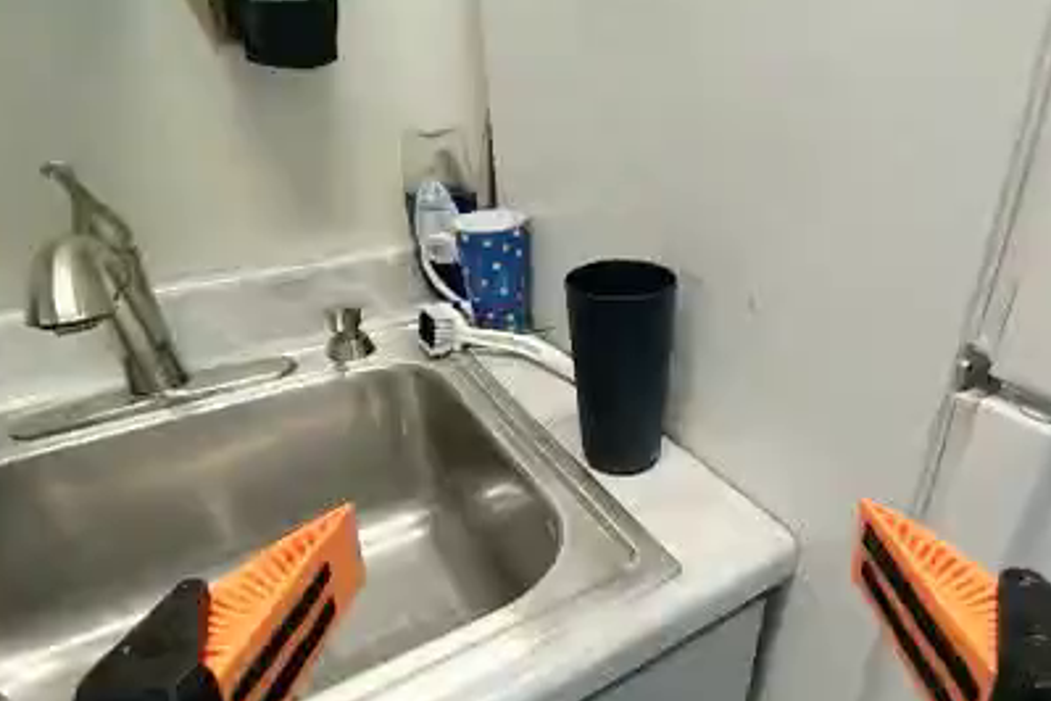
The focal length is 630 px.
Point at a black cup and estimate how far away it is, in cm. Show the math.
Location: (625, 364)
Endpoints: (620, 259), (620, 475)
Size in the image = 475 - 259 = 216 px
True size ≈ 18.1 cm
Distance from the camera = focal length · true size / size in the image = 630 · 18.1 / 216 = 52.8 cm
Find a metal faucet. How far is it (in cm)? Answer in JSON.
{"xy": [133, 320], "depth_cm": 58.0}
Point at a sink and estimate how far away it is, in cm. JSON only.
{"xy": [262, 459], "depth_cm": 67.8}
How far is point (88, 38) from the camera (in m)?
0.589
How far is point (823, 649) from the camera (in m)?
0.472
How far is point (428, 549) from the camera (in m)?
0.727
